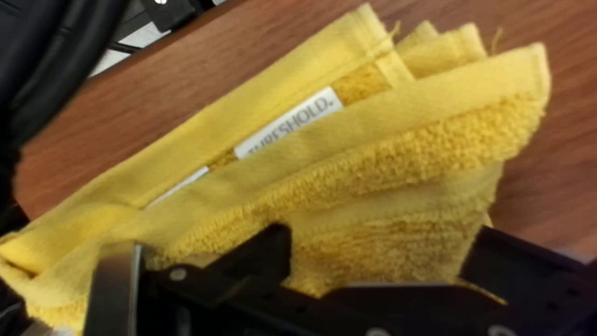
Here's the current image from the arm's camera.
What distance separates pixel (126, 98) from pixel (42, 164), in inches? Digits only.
2.2
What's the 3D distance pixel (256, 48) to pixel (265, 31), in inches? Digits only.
0.3
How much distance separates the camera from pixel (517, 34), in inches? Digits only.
5.9
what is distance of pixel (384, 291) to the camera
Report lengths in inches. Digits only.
3.7
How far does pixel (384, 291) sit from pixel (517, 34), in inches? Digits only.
5.1
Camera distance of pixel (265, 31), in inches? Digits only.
6.1
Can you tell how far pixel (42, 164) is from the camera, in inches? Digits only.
6.7
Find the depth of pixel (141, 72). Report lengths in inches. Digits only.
6.3
